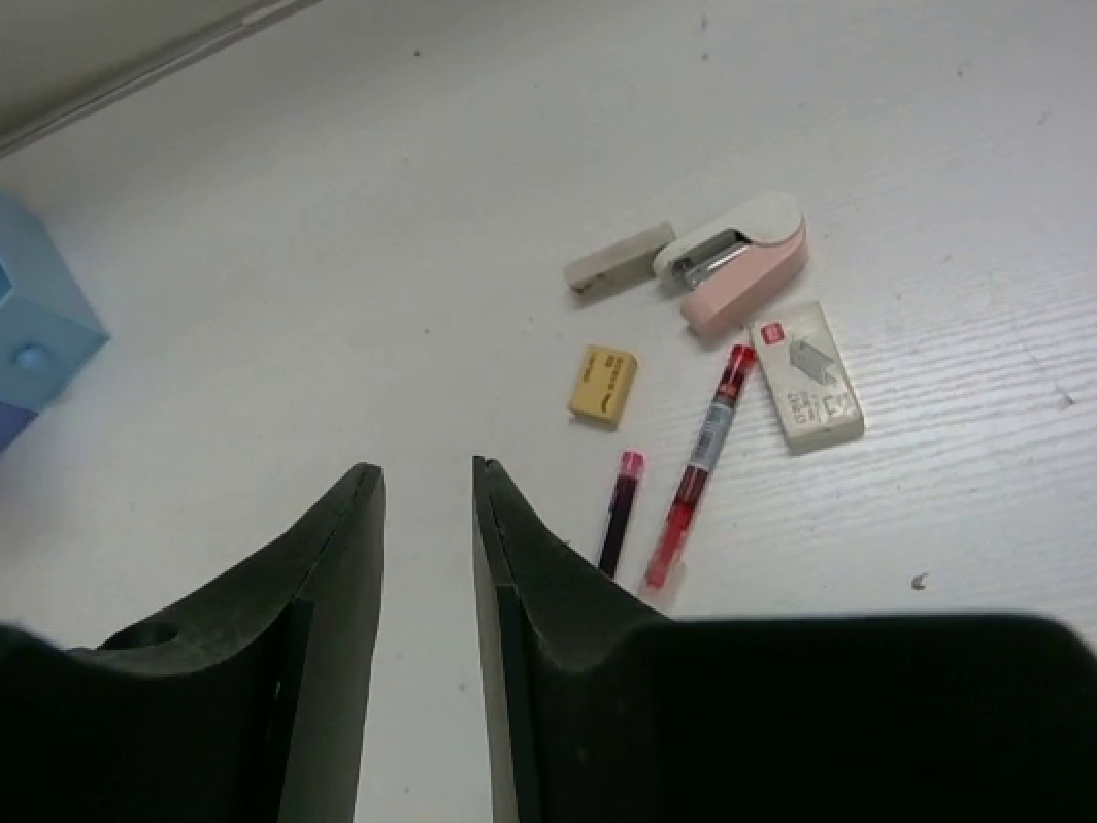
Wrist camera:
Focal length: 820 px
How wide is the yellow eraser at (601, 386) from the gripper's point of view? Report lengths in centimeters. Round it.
2 cm
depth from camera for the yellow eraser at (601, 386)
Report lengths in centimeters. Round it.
37 cm
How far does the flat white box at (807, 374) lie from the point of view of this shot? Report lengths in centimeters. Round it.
33 cm
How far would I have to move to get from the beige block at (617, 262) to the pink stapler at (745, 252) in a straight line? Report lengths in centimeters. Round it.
6 cm
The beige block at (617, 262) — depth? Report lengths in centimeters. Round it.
38 cm
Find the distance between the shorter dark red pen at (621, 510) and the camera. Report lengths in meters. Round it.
0.36 m
